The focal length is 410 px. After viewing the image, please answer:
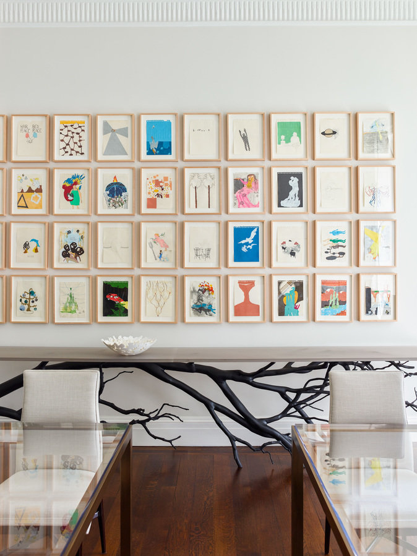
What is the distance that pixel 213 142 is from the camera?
307 cm

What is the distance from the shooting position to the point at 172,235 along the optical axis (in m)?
3.07

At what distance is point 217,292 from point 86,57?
6.60 feet

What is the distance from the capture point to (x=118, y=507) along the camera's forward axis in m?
2.31

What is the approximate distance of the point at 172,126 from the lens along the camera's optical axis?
307cm

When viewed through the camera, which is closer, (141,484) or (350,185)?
(141,484)

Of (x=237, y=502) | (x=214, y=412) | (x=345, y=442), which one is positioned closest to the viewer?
(x=345, y=442)

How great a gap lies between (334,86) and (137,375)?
8.61 feet

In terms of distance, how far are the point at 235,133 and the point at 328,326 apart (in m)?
1.59

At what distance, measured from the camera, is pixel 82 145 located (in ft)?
10.1

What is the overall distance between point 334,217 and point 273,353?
1124mm

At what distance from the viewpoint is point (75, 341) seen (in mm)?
3080

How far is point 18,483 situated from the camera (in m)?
1.18

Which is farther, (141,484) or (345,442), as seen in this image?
(141,484)

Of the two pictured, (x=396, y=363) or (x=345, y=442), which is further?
(x=396, y=363)

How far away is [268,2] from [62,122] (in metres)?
1.77

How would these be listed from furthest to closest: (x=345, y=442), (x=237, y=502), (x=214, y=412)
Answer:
(x=214, y=412)
(x=237, y=502)
(x=345, y=442)

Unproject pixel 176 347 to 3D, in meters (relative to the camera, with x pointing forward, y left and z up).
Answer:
(3.04, 0.24, -0.51)

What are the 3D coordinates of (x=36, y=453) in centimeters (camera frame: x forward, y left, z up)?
(140, 59, -60)

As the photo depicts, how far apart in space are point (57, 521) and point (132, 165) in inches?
101

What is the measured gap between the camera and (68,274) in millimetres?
3084

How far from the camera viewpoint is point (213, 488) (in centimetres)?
249

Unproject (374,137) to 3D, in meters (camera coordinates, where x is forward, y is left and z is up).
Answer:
(3.06, -1.23, 1.04)
